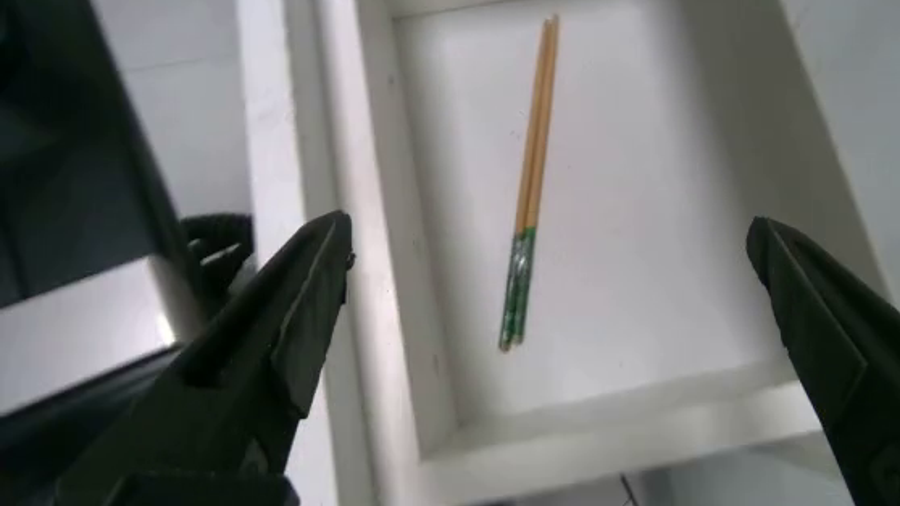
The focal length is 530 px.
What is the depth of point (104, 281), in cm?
26.3
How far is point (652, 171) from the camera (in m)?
0.352
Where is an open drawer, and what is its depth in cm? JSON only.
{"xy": [694, 277], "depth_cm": 33.5}
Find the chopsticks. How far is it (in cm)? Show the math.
Location: (534, 181)
Edge pixels: (510, 348), (551, 19)
Size in pixels = √((551 - 510)² + (348 - 19)²) = 332 px
Actual size ≈ 23.5 cm
Depth = focal length · actual size / size in pixels = 530 · 23.5 / 332 = 37.5 cm
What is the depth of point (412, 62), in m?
0.377
